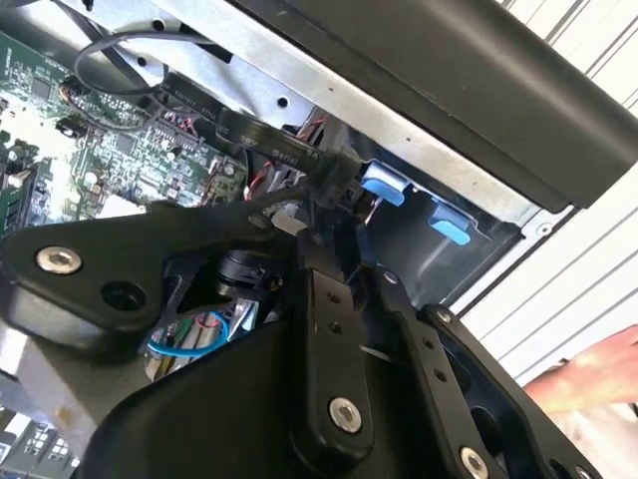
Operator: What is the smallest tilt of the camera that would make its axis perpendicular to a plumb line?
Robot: approx. 56°
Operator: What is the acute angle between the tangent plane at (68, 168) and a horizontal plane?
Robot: approx. 3°
